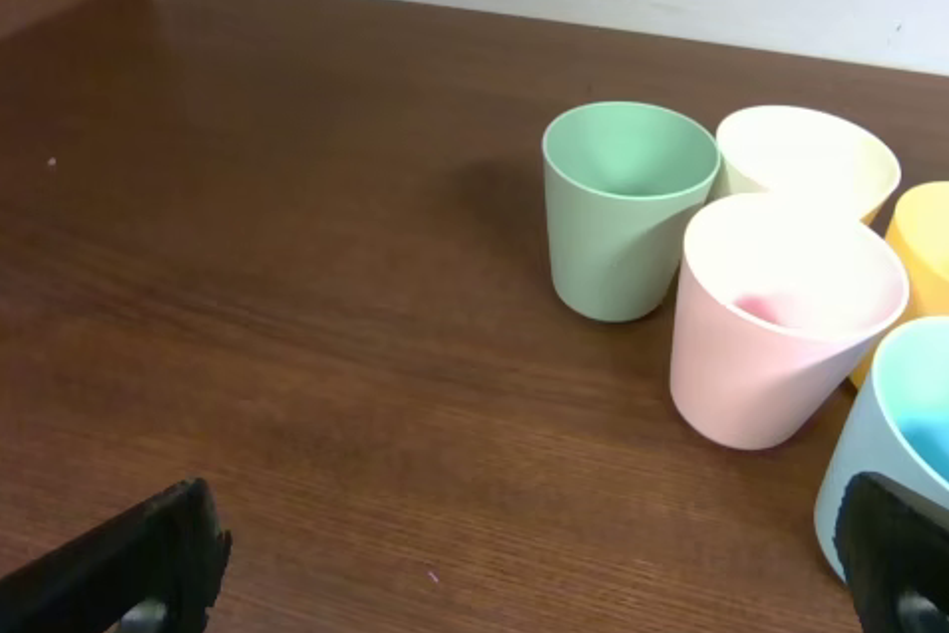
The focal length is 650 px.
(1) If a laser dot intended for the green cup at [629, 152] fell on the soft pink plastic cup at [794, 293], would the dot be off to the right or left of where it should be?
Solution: Right
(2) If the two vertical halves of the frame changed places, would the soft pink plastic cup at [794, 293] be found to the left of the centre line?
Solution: Yes
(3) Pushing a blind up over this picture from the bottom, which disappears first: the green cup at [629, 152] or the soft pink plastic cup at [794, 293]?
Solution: The soft pink plastic cup
